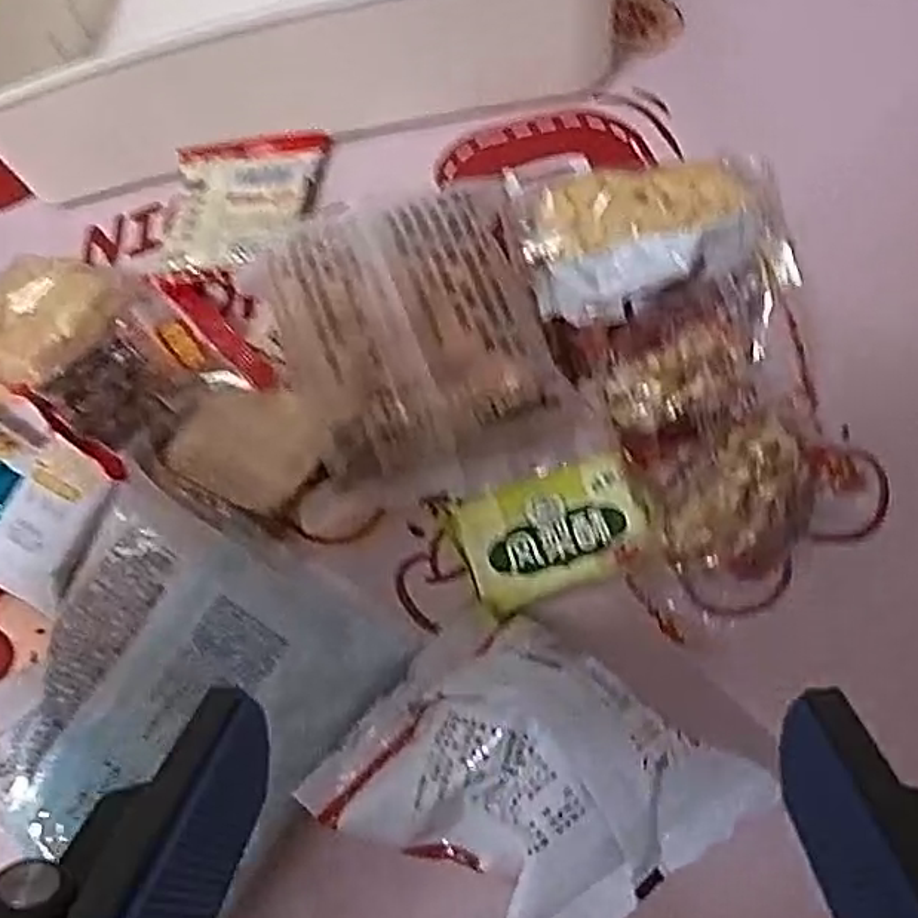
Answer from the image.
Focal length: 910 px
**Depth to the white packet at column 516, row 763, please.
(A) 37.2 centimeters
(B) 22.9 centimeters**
B

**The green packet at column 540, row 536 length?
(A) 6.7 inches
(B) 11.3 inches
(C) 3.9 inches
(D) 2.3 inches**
D

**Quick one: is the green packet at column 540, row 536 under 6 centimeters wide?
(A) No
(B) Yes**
B

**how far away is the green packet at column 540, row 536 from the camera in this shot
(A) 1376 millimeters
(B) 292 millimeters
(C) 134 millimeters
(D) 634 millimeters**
B

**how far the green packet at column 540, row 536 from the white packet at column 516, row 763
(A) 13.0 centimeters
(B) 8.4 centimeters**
B

